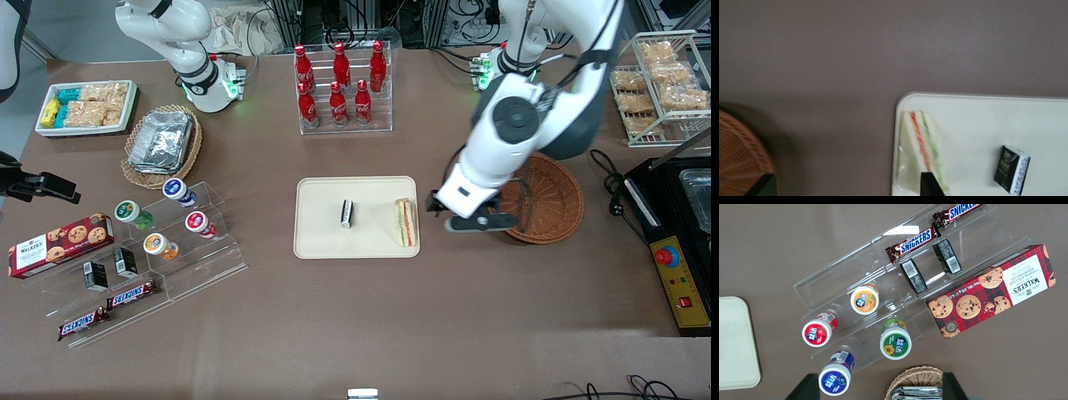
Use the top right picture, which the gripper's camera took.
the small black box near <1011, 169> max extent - 75 millimetres.
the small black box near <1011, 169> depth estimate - 430 millimetres.
